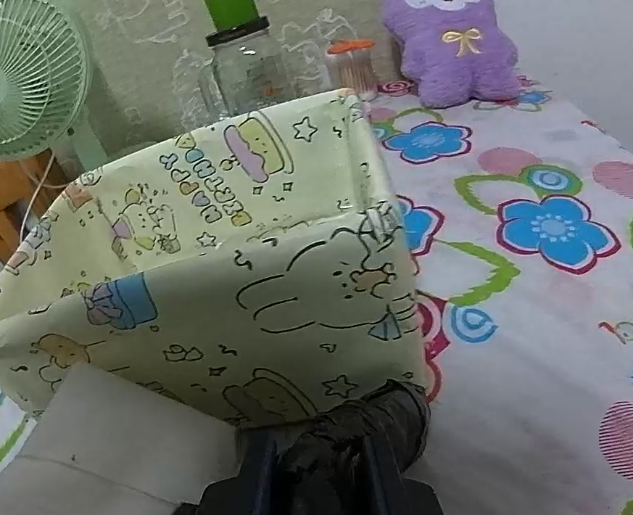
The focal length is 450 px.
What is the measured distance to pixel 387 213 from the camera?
0.426 ft

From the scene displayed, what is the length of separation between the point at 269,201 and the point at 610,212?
22.8 centimetres

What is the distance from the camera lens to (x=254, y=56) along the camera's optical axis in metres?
0.45

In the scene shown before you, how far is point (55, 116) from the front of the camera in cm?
41.3

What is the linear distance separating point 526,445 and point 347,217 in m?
0.12

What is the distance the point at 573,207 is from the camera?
26.8 centimetres

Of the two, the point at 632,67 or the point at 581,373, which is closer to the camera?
the point at 581,373

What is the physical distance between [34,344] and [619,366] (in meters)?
0.25

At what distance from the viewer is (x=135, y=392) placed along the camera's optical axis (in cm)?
15.4

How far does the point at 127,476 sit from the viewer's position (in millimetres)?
123

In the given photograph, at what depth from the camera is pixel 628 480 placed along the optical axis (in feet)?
0.41

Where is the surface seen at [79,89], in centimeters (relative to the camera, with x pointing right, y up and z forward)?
(-25.1, 19.1, 41.1)

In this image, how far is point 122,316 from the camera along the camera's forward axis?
14.6 cm

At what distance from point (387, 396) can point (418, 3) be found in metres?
0.46

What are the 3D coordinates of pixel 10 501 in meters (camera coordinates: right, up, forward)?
(-0.093, -0.068, 0.096)

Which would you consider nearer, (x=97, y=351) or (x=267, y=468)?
(x=267, y=468)

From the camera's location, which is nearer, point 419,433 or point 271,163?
point 419,433

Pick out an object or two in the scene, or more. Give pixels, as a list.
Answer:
- crumpled black plastic bag (363, 424)
